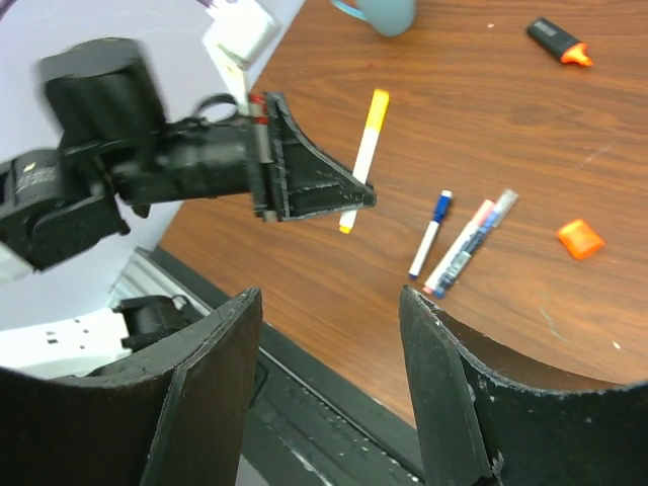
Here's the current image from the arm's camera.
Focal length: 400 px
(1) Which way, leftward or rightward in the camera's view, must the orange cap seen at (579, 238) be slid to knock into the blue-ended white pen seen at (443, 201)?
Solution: Leftward
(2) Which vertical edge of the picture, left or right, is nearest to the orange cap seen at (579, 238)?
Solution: Right
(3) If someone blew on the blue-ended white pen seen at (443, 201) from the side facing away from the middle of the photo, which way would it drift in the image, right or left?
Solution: Left
